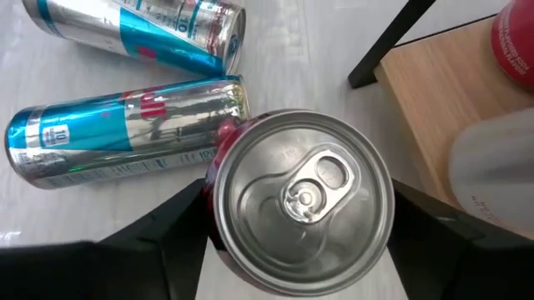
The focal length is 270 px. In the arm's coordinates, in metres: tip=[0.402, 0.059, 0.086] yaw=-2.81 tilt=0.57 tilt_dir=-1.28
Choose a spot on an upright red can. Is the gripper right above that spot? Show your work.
Upright red can: pixel (301, 196)
Spot straight below the gripper: (291, 195)
Offset right in the image ≈ -0.001 m
Offset up in the image ≈ -0.002 m
Image right, in the arm's axes = (cos(yaw), sin(yaw)) = (cos(-2.81), sin(-2.81)) = (-0.946, -0.326)
Image up, in the arm's axes = (-sin(yaw), cos(yaw)) = (0.326, -0.946)
Move = offset right × image right + offset up × image up = -0.001 × (-0.946, -0.326) + (-0.002) × (0.326, -0.946) = (0.000, 0.002) m
New position = tip + move = (0.402, 0.059) + (0.000, 0.002) = (0.402, 0.061) m
Length of the move = √(0.000² + 0.002²) = 0.002 m
Lined up (within 0.02 m)? 0.002 < 0.02, so yes
